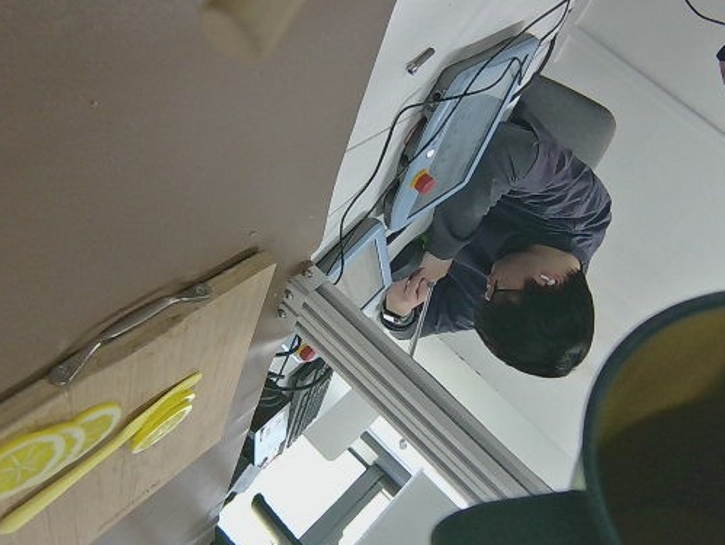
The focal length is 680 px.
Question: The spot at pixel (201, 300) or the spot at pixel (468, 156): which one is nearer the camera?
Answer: the spot at pixel (201, 300)

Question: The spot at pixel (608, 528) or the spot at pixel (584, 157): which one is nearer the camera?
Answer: the spot at pixel (608, 528)

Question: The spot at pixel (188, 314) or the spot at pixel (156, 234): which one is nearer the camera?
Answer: the spot at pixel (156, 234)

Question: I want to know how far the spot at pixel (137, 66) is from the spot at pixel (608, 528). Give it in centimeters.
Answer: approx. 26.9 cm

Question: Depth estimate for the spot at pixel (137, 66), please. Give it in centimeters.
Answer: approx. 29.9 cm

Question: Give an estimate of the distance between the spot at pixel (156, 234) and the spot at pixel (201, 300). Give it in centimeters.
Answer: approx. 8.9 cm

